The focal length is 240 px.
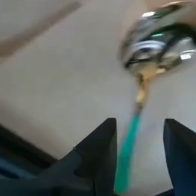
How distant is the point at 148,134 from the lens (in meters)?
0.213

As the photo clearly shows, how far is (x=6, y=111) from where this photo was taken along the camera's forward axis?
173 mm

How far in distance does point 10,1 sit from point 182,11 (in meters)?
0.088

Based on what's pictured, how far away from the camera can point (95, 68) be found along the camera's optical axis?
0.495 ft

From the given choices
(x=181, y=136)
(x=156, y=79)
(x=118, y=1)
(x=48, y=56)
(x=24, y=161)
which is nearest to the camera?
(x=181, y=136)

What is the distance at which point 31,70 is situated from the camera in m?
0.147

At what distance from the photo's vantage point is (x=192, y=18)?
0.130 meters

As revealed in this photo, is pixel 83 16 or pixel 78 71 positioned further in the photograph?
pixel 78 71

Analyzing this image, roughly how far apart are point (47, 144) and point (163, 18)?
13.8cm

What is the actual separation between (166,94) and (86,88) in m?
0.061

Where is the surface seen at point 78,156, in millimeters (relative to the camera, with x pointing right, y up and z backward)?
(-5, -17, -70)

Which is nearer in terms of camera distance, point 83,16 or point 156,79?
point 83,16

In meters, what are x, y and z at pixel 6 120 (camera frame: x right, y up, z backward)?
(-0.065, -0.016, -0.179)

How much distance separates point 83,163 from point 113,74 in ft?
0.320

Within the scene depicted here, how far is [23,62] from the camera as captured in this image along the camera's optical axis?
0.466 feet

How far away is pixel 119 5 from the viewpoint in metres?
0.121

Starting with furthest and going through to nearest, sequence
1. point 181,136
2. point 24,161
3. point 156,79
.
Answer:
point 24,161 > point 156,79 > point 181,136

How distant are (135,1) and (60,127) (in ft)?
0.372

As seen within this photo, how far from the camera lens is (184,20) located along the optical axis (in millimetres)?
131

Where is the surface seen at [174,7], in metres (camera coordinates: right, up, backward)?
(0.041, 0.049, -0.125)

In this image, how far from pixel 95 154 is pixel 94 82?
3.64 inches

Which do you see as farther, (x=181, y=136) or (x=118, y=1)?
(x=118, y=1)

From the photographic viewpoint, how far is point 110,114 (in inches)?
7.36
